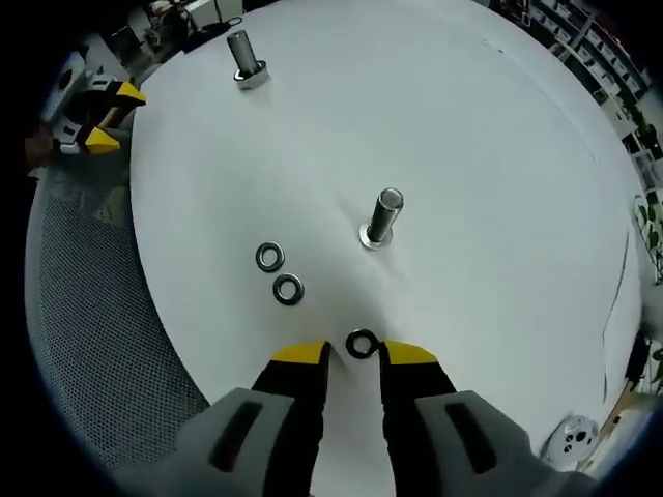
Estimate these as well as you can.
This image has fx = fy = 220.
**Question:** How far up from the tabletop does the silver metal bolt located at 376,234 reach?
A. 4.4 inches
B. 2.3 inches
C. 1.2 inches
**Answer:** B

